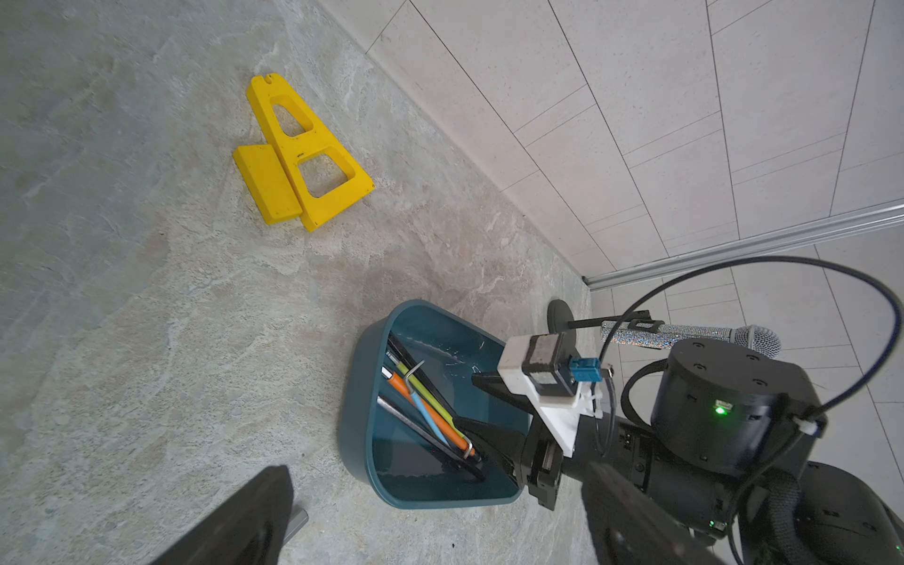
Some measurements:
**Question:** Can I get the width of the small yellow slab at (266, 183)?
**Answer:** Probably around 31 mm.

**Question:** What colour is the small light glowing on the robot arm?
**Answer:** The small light on the robot arm is green.

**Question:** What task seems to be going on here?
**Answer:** A robot arm reaching into a bin of pens or tools.

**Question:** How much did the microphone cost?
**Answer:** I can't tell the microphone's price from the photo.

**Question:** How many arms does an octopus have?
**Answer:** An octopus has eight arms.

